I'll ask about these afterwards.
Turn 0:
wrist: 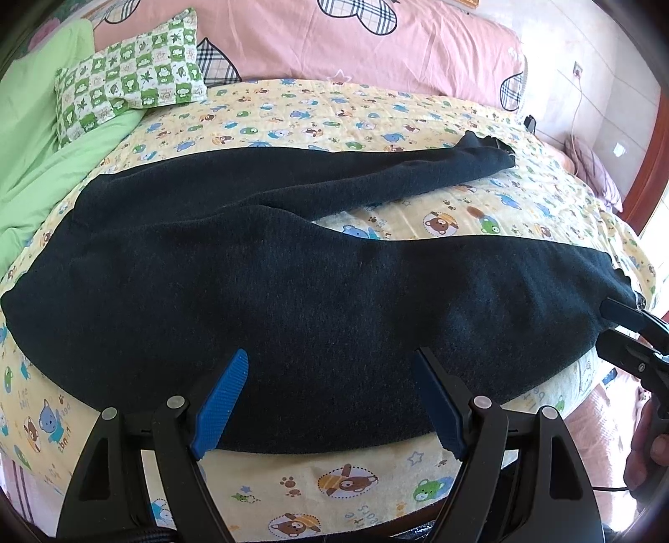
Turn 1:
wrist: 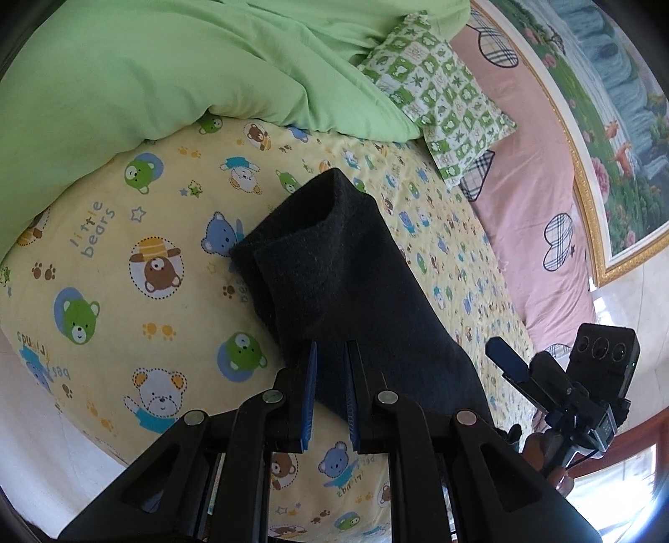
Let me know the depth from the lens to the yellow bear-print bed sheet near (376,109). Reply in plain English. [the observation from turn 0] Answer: The camera depth at the yellow bear-print bed sheet near (376,109) is 0.411 metres.
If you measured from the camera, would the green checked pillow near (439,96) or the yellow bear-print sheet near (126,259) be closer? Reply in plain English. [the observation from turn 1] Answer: In the comparison between the green checked pillow near (439,96) and the yellow bear-print sheet near (126,259), the closer to the camera is the yellow bear-print sheet.
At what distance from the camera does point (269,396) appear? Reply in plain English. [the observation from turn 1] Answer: Measured from the camera, point (269,396) is 0.076 metres away.
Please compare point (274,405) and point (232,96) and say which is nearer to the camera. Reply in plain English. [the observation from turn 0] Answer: For point (274,405) versus point (232,96), closer to the camera is point (274,405).
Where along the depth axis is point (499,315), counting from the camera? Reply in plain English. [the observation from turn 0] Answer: Point (499,315) appears at a camera distance of 0.152 metres.
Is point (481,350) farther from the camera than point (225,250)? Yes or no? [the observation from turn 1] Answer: yes
